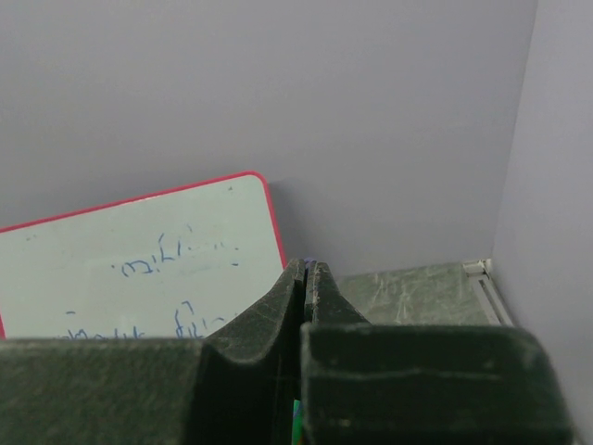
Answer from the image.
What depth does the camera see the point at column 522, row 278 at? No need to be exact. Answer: 63cm.
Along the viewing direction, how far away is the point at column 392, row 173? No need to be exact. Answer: 64cm.
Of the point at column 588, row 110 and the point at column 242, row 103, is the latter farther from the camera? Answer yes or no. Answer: Yes.
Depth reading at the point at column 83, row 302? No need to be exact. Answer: 60cm.
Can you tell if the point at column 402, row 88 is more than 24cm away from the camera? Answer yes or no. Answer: Yes.
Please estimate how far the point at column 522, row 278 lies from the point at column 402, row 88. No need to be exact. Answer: 36cm.
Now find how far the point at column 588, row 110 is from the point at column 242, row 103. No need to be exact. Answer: 43cm.
